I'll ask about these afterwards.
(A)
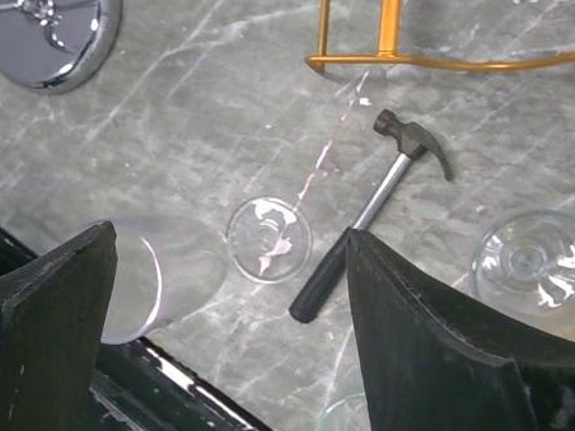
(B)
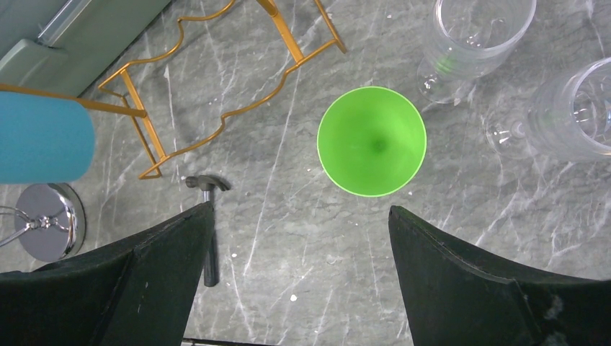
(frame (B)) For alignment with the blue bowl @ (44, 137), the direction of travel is left.
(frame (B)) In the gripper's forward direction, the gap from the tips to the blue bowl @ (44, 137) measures 10.6 centimetres.
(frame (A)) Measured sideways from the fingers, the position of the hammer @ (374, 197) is 9.5 centimetres right.
